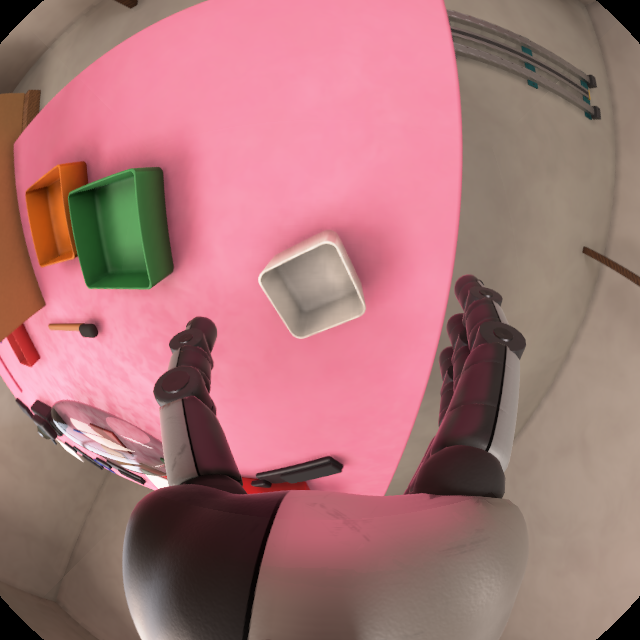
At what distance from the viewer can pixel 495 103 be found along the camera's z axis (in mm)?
589

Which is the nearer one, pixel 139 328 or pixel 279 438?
pixel 139 328

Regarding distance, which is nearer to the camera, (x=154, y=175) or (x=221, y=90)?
(x=221, y=90)

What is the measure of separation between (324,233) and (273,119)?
12.6cm

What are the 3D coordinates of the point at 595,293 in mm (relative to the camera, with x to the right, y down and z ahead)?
(1732, -167, 916)

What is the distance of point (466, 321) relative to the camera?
0.091 meters

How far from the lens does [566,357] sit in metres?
1.197

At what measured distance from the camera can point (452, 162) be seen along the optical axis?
0.632 feet

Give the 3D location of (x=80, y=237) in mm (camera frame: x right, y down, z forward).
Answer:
(-301, -104, 207)

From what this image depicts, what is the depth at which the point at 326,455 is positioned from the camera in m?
0.453

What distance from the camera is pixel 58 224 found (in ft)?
0.757

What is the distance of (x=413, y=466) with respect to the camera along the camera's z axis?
187.7cm

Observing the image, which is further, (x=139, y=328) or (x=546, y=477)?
(x=546, y=477)

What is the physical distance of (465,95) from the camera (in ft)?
1.975

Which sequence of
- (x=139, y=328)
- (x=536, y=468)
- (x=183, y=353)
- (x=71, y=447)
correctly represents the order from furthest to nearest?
1. (x=536, y=468)
2. (x=71, y=447)
3. (x=139, y=328)
4. (x=183, y=353)

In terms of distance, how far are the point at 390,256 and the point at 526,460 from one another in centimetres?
245.4

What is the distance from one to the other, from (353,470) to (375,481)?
0.295 feet

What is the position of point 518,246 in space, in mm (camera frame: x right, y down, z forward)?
(922, -341, 898)

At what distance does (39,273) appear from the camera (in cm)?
28.0

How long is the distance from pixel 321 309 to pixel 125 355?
0.365m

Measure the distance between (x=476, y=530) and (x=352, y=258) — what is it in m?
0.250

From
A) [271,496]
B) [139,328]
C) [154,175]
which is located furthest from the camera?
[139,328]

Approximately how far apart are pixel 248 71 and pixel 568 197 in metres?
1.459
